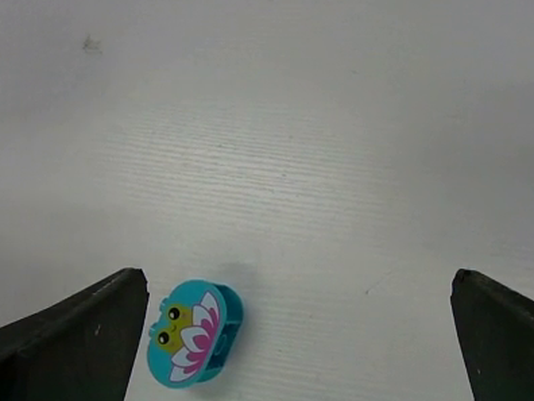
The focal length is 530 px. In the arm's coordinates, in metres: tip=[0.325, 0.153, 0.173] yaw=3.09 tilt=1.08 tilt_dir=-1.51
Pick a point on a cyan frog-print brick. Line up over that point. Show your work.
Cyan frog-print brick: at (193, 335)
Where the gripper would land: (360, 303)
Error right in the picture ~ -0.092 m
Error up in the picture ~ -0.019 m
Picture right, in the arm's axes = (cos(yaw), sin(yaw)) = (cos(3.09), sin(3.09)) = (-0.999, 0.052)
Picture up, in the arm's axes = (-sin(yaw), cos(yaw)) = (-0.052, -0.999)
Move = error right * picture right + error up * picture up = -0.092 * (-0.999, 0.052) + (-0.019) * (-0.052, -0.999) = (0.093, 0.014) m
Goal = tip + move = (0.325, 0.153) + (0.093, 0.014) = (0.418, 0.167) m
Distance to move = sqrt(0.093**2 + 0.014**2) = 0.094 m
Lined up to begin with (within 0.02 m)? 0.094 >= 0.02, so no
